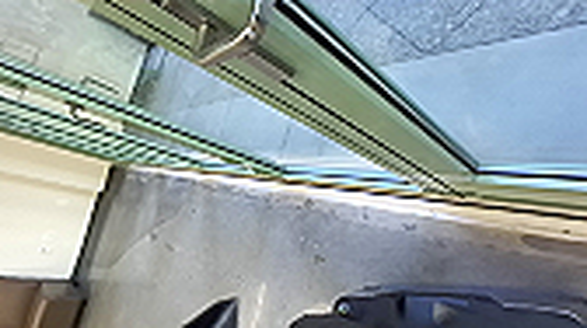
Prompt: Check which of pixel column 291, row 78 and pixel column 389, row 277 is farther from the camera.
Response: Of the pair pixel column 291, row 78 and pixel column 389, row 277, the one farther out is pixel column 389, row 277.

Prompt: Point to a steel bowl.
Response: I'd need a view that shows the steel bowl, and this one doesn't.

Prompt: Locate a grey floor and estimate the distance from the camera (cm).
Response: column 218, row 218, 221 cm

